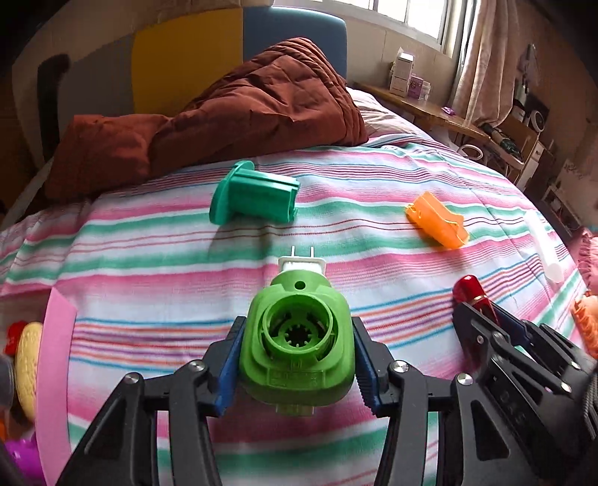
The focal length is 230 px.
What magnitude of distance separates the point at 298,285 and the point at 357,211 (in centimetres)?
12.4

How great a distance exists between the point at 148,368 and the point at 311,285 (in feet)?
0.351

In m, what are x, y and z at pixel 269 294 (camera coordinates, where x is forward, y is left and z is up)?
(0.099, 0.012, -0.015)

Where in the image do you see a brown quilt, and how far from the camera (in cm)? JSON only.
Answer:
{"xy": [225, 115], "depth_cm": 21.1}

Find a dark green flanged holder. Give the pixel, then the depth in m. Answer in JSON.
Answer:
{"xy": [254, 196], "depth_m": 0.170}

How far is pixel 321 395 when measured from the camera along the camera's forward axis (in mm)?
77

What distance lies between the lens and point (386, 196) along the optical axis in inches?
9.02

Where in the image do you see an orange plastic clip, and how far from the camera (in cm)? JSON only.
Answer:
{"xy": [437, 218], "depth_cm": 18.5}

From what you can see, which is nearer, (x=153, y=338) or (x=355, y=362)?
(x=355, y=362)

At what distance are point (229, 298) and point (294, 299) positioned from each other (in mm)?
66

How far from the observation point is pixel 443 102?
1.004 meters

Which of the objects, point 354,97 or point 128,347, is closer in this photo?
point 128,347

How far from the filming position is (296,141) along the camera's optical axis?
0.867 ft

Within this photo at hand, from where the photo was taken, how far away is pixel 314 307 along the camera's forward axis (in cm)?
9.1

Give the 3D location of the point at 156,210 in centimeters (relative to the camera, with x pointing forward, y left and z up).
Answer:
(18.7, 13.4, 4.9)

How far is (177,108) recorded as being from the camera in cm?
55.1

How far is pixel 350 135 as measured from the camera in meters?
0.308

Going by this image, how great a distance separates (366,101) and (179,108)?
0.574 meters

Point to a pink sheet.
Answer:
(56, 355)

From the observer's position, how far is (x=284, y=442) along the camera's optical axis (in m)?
0.089

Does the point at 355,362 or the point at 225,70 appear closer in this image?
the point at 355,362
